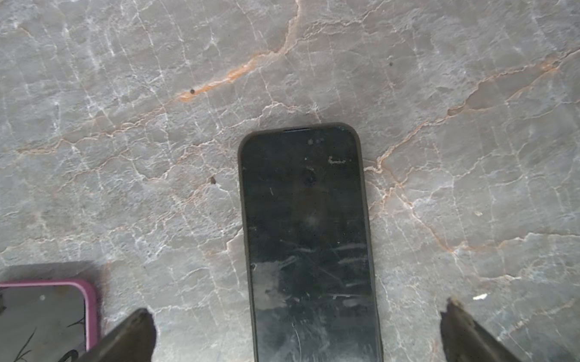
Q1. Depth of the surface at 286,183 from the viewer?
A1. 17.5 cm

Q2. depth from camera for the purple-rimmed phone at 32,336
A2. 18.3 cm

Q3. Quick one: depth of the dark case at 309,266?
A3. 17.5 cm

